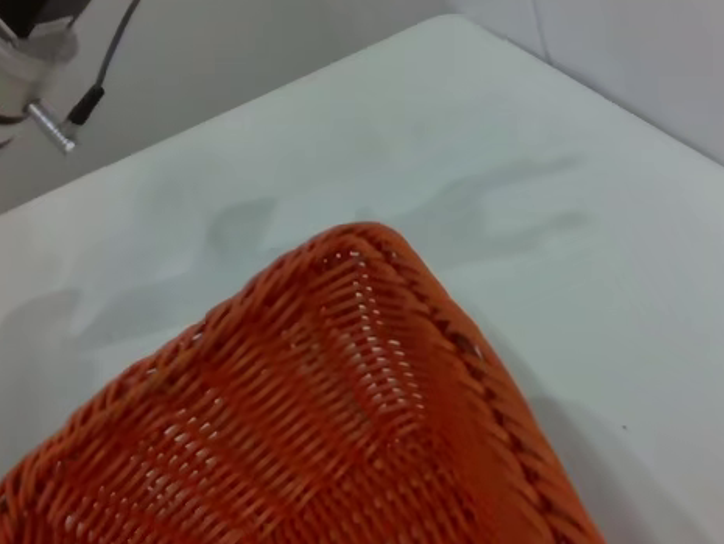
distance between the basket at (296, 487) and pixel (324, 92): 18 inches
farther item, pixel (189, 39) vs pixel (273, 117): pixel (189, 39)
deeper object, pixel (369, 166) vs pixel (377, 363): pixel (369, 166)
